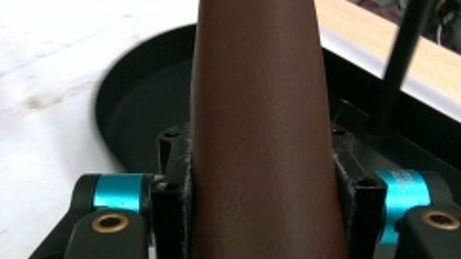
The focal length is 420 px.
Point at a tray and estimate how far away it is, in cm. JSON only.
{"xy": [130, 96], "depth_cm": 29.4}
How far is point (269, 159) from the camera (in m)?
0.090
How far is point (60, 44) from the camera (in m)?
0.349
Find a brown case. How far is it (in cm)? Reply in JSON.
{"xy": [263, 200], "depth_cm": 8.6}
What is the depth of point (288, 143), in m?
0.092
